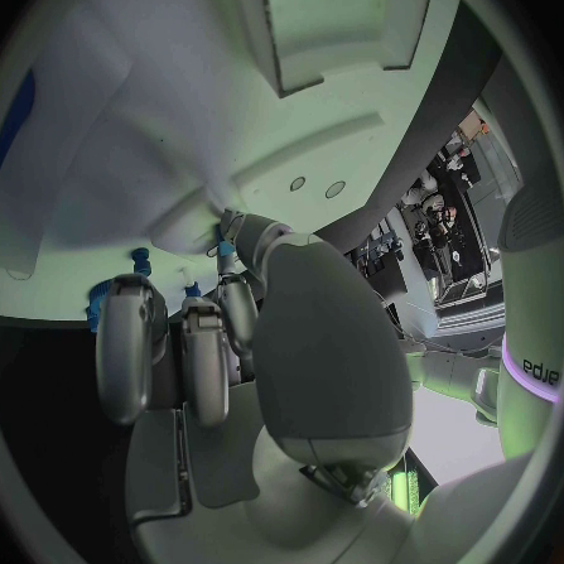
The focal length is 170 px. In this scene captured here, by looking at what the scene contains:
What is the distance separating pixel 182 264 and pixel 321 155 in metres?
0.146

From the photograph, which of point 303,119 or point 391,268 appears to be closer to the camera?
point 303,119

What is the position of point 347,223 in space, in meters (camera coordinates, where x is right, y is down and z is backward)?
(0.125, -0.088, -0.303)

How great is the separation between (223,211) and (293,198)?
2.21 inches

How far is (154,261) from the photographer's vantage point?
12.2 centimetres

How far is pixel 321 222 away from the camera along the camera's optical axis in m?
0.210

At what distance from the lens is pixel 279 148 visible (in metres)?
0.091

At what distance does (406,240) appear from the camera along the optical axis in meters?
2.204

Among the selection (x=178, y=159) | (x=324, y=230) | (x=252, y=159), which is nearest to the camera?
(x=178, y=159)

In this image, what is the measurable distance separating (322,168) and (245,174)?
0.185 ft

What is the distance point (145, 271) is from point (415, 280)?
3.010 metres

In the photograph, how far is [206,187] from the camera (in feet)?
0.292

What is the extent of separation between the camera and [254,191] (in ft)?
0.337

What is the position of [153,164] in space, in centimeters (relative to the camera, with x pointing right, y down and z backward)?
(-6.1, -4.5, -5.9)

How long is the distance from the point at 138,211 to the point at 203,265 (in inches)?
3.49

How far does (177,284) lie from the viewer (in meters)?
0.183

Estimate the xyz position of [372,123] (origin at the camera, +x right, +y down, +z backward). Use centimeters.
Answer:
(6.5, -8.8, -8.9)

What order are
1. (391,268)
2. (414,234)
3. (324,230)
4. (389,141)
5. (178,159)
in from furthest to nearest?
(414,234)
(391,268)
(324,230)
(389,141)
(178,159)

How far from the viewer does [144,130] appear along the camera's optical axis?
4.4 cm

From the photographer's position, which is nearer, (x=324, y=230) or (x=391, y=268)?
(x=324, y=230)

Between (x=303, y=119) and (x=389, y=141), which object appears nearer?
(x=303, y=119)

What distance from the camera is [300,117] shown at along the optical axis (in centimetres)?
7.7

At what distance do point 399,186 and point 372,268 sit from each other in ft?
3.869
